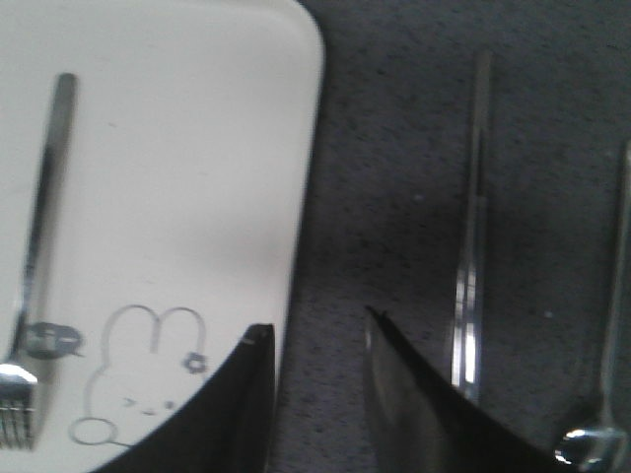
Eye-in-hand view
Sideways direction for the fork @ (18, 383) to reach alignment with the gripper, in image terms: right.
Carrying the fork @ (18, 383) to the spoon handle @ (607, 364) means a horizontal move to the right in the frame.
Gripper direction (vertical, image) to get away from the fork @ (18, 383): up.
